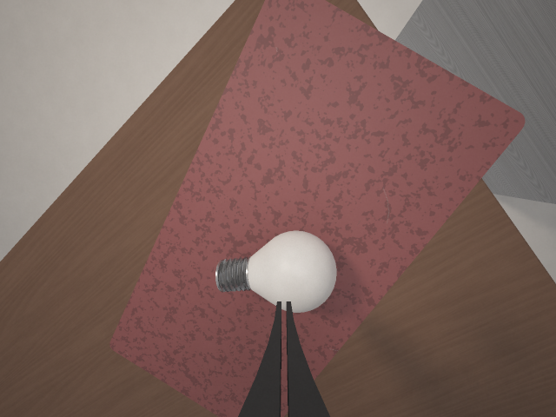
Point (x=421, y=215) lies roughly 136 millimetres from the fingertips.
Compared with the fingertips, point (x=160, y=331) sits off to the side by 131 millimetres to the left.
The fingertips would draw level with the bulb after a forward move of 31 millimetres.
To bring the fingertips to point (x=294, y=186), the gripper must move 9 millimetres to the right, 60 millimetres up and 84 millimetres forward.
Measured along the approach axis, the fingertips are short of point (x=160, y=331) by 106 millimetres.
